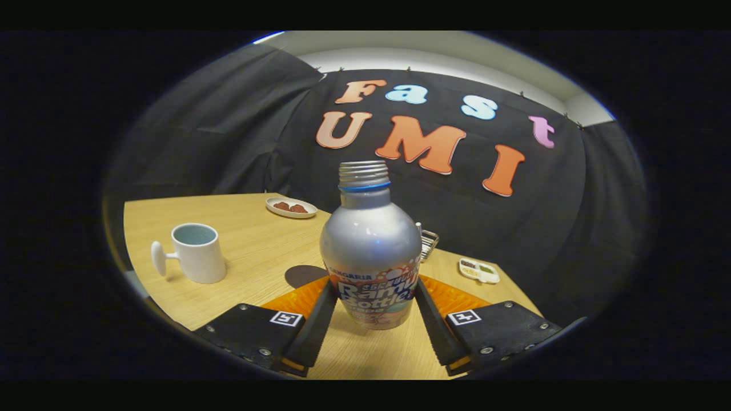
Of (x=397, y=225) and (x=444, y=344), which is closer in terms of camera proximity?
(x=444, y=344)

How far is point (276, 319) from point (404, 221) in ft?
0.303

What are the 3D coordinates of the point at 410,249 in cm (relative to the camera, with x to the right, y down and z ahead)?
(2.2, 2.3, 10.2)

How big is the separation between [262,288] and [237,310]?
0.203m

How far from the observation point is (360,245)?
9.5 centimetres

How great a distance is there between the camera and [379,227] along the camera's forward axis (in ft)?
0.322

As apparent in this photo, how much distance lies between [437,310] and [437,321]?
0.034 feet

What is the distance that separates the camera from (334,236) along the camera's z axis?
0.332ft

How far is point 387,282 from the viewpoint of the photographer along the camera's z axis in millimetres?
102

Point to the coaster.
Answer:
[302,275]

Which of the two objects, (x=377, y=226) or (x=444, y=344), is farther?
(x=377, y=226)

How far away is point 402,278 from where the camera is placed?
0.106m

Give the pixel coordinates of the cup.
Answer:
[197, 252]

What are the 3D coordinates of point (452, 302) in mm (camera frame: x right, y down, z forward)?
(49, 62, 94)

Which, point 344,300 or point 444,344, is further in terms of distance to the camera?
point 344,300

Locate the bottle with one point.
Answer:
(371, 251)

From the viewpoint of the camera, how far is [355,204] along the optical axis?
10.1 centimetres

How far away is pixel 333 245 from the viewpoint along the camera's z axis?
3.97 inches

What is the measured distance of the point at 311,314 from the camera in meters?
0.082
